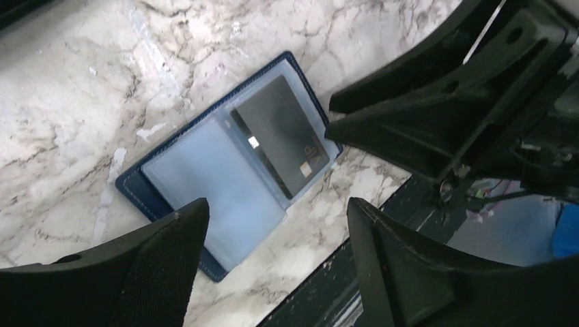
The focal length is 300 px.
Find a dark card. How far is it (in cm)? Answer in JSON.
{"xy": [270, 118], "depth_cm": 22.3}
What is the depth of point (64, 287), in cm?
5.3
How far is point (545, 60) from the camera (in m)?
0.130
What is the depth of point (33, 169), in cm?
15.6
